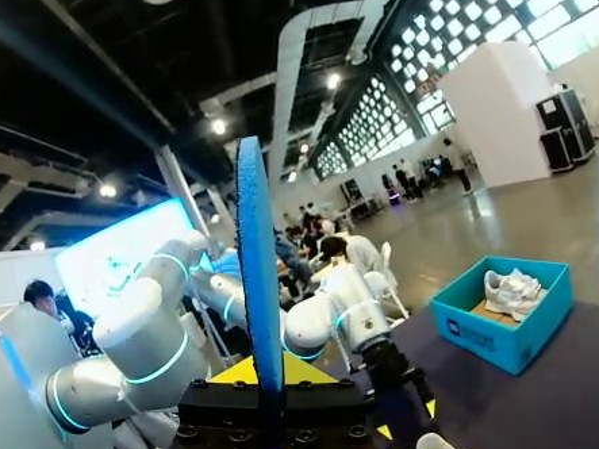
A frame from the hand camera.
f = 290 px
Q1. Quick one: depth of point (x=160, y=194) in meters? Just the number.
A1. 6.68

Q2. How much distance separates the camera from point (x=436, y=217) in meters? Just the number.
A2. 5.27

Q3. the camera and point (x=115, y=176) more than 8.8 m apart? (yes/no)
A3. No

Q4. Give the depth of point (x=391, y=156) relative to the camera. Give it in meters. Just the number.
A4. 7.59

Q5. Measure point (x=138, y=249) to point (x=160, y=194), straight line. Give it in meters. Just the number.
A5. 5.65

